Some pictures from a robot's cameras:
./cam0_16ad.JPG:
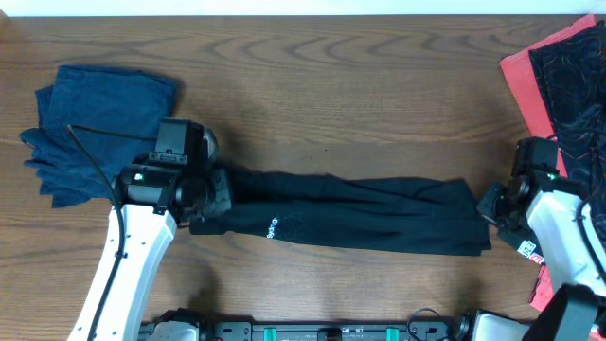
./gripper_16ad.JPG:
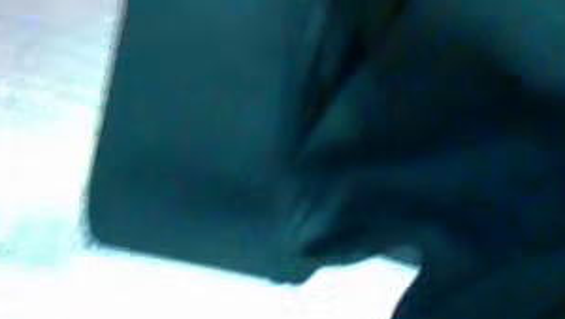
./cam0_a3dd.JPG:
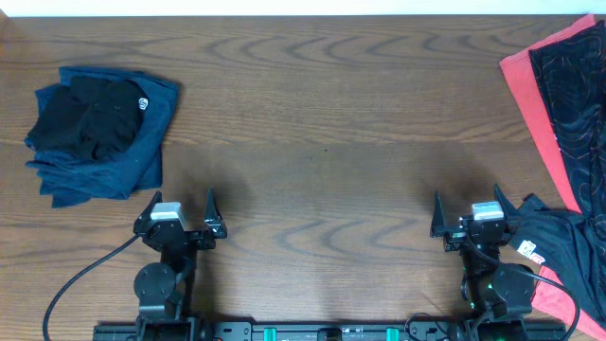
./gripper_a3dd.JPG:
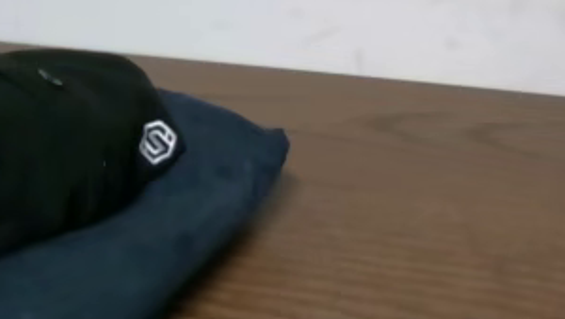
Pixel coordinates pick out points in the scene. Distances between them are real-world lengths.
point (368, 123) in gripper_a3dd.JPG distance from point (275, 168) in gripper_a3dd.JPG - 17.2 cm
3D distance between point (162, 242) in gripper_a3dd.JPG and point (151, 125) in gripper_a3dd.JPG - 7.7 cm
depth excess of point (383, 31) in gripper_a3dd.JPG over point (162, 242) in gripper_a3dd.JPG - 28.9 cm
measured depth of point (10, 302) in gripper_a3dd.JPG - 24.9 cm
